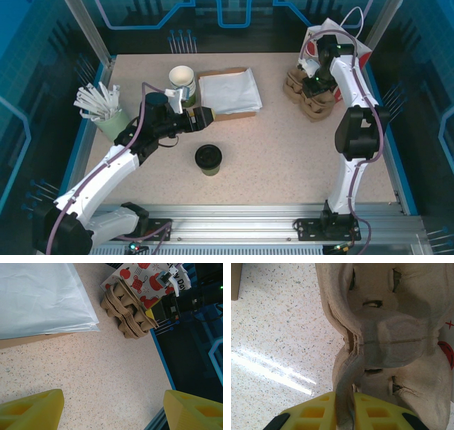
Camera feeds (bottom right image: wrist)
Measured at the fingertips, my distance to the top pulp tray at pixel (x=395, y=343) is 5.0cm.
